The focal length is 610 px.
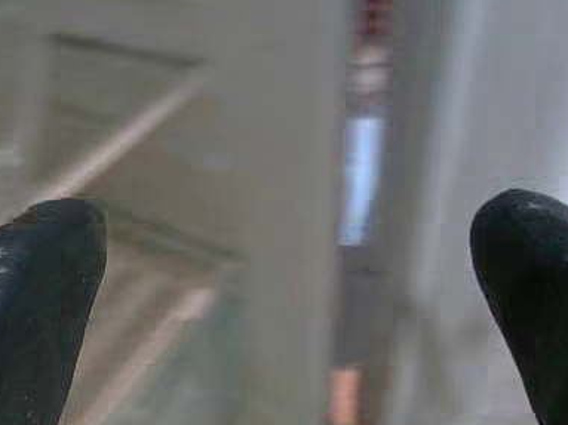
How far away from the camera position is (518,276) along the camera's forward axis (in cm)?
9.0

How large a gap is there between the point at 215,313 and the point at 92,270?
40.5cm

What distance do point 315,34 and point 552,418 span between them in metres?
0.303

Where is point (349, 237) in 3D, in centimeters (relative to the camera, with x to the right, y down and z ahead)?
(4.8, 1.8, 45.1)

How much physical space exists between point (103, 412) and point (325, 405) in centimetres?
28.4

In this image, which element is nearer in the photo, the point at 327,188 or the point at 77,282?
the point at 77,282

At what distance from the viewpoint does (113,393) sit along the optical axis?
0.394 meters

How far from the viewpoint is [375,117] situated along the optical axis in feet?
1.225

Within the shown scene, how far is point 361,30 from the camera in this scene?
0.341m

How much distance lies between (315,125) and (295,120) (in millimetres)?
14

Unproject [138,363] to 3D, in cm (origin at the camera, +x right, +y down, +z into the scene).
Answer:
(-10.0, 10.4, 41.4)

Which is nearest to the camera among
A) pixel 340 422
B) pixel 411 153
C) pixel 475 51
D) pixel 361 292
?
pixel 475 51

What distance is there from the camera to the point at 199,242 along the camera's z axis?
509 mm

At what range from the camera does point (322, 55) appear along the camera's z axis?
0.361m

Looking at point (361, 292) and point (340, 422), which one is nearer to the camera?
point (361, 292)

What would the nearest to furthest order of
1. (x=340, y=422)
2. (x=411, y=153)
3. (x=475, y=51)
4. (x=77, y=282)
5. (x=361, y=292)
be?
(x=77, y=282) < (x=475, y=51) < (x=411, y=153) < (x=361, y=292) < (x=340, y=422)

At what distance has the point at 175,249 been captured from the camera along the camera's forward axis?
0.494m

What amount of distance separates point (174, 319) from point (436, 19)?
0.893 ft

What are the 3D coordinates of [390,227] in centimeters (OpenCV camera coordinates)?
(7.4, 1.0, 42.7)

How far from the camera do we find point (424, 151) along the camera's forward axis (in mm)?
373

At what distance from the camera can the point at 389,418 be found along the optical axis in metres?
0.603

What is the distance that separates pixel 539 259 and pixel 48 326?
0.215 feet
